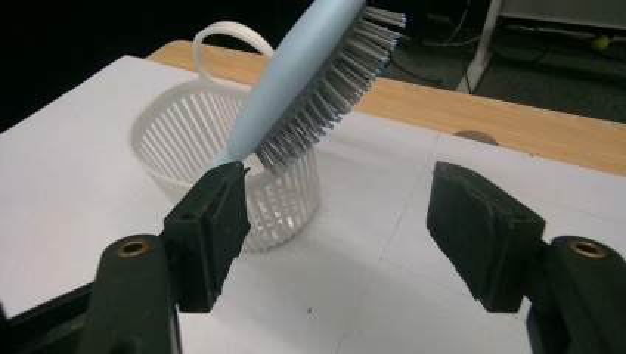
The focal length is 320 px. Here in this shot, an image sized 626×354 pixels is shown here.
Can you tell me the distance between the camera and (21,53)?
0.852 meters

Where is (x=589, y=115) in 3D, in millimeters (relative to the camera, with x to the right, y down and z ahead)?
(1056, -237, 1206)

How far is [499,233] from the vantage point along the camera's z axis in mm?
73

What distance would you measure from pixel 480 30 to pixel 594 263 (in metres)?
1.810

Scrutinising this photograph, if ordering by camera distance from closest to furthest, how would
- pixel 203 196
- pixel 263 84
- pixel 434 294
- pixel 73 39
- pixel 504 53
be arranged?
pixel 203 196 → pixel 263 84 → pixel 434 294 → pixel 73 39 → pixel 504 53

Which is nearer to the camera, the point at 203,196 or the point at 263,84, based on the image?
the point at 203,196

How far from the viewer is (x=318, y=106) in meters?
0.147

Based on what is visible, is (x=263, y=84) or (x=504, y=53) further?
(x=504, y=53)

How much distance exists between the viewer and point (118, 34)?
1082 millimetres

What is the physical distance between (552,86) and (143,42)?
5.418ft

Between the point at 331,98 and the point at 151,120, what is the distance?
0.573ft

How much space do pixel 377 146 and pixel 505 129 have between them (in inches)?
5.56

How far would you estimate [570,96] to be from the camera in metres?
1.289

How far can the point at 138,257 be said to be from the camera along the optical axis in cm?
6.5

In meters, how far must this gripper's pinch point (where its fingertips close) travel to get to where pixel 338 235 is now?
0.150

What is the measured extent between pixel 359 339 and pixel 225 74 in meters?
0.411

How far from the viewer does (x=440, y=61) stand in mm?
1512

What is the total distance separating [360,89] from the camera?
133mm

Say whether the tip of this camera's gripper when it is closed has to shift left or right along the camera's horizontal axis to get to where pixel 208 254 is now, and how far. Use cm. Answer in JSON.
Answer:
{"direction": "left", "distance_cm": 3.4}

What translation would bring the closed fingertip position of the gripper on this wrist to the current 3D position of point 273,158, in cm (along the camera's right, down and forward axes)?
(-3.0, -1.9, 6.4)

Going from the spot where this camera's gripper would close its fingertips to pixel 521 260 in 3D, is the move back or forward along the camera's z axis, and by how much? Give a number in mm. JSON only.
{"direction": "back", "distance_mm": 40}

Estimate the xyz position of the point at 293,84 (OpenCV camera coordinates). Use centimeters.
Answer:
(-0.8, -3.8, 13.2)

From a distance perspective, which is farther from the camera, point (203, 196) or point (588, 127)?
point (588, 127)

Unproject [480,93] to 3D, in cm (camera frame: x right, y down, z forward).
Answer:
(72.3, -36.2, 136.4)

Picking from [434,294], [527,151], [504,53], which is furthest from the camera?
[504,53]

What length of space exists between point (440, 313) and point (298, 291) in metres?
0.097

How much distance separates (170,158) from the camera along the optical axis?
0.268 m
